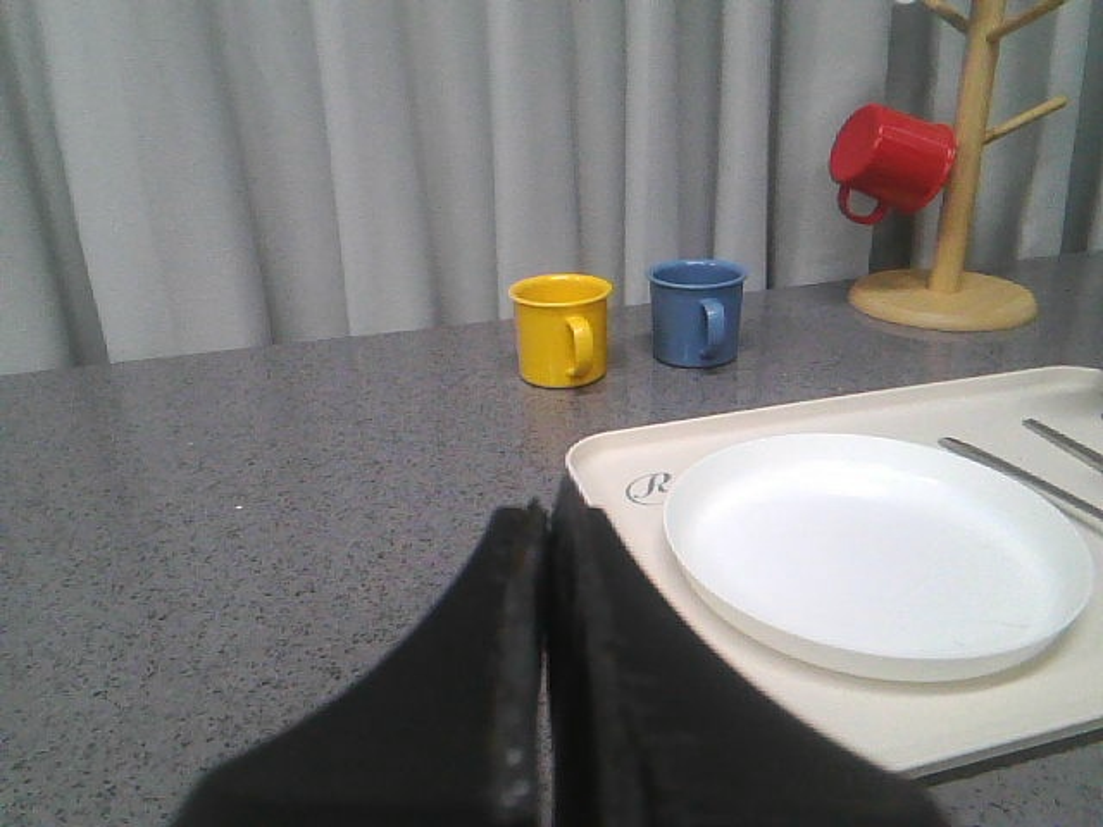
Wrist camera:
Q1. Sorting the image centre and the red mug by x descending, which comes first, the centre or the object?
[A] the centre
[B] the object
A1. [B]

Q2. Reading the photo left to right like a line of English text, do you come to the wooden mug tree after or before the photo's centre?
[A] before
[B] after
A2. [B]

